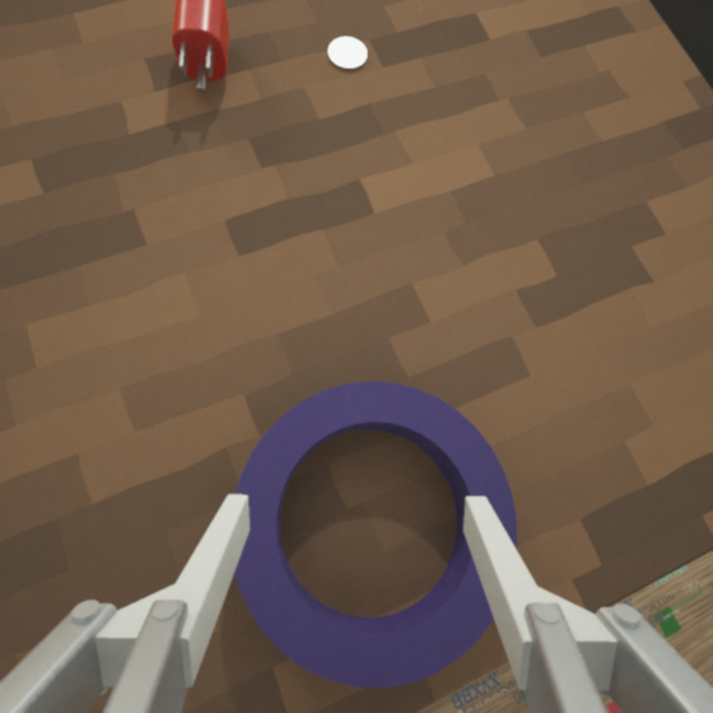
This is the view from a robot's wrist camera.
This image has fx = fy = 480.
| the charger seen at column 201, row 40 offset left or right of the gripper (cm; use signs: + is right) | -7.7 |
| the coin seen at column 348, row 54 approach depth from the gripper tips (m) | 0.185 |
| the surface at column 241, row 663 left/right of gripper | left |
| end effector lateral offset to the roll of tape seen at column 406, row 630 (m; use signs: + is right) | +0.018 |
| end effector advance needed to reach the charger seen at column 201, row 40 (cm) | 14.7 |
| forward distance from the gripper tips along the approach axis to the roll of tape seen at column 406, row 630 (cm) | 2.1 |
